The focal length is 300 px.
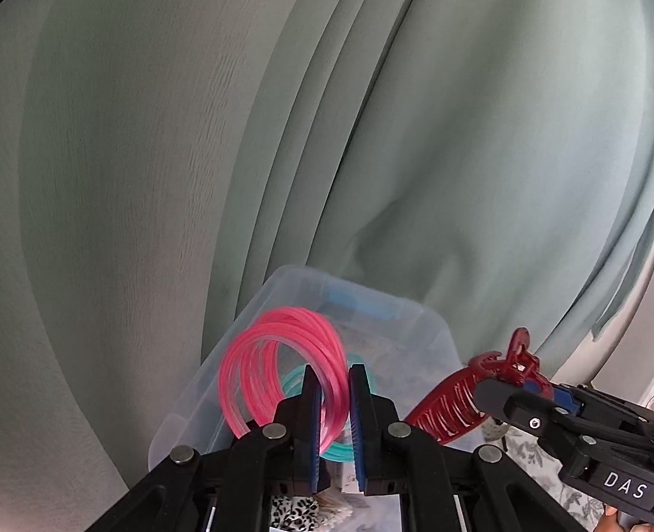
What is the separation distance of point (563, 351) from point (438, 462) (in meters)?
0.631

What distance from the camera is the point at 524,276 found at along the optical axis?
43.2 centimetres

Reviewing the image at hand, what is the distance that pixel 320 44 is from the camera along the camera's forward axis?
24.8cm

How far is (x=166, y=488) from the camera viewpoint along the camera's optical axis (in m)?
0.049

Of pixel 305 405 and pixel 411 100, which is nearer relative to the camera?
pixel 305 405

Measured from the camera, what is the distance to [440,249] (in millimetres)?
462

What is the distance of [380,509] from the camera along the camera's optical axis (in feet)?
0.767

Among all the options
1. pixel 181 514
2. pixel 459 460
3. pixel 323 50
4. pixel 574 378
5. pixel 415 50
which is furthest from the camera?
pixel 574 378

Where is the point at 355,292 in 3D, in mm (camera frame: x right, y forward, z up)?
(34, 357, -32)

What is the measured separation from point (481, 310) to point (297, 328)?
46.7 centimetres

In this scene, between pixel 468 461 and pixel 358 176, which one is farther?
pixel 358 176

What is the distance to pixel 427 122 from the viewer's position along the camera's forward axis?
38.7cm

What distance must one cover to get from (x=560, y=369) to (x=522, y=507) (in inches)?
27.09

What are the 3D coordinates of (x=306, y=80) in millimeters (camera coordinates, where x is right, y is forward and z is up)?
(-21, 263, 191)

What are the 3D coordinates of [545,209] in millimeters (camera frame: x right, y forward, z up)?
(349, 382, 101)

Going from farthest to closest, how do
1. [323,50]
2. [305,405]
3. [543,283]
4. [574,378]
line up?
[574,378]
[543,283]
[323,50]
[305,405]

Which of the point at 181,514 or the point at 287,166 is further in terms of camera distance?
the point at 287,166

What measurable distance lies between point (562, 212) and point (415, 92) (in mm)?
301

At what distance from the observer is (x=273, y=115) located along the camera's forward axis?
9.55 inches

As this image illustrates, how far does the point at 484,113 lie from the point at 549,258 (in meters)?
0.259

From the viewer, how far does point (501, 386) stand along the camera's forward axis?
5.39 inches

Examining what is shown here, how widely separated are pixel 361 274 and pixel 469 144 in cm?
28.5

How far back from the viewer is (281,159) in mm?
298
